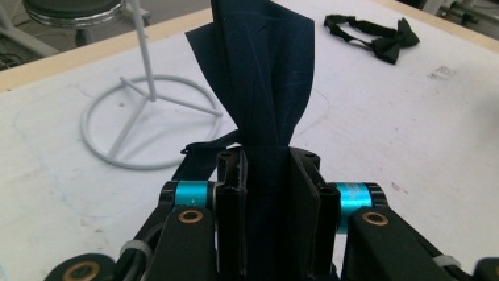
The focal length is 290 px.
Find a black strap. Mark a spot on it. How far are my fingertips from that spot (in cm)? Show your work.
Where the fingertips would meet: at (262, 176), depth ≈ 11.4 cm
Black strap: at (398, 38), depth ≈ 41.8 cm
Ahead = object depth - fingertip depth = 41.8 - 11.4 = 30.4 cm
Right of the fingertips ≈ 22.6 cm
Down from the fingertips ≈ -18.3 cm
Total distance = √(ahead² + right² + down²) = √(30.4² + 22.6² + (-18.3)²) = 42.1 cm
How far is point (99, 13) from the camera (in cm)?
92.6
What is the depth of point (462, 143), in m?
0.309
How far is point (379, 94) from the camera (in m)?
0.353
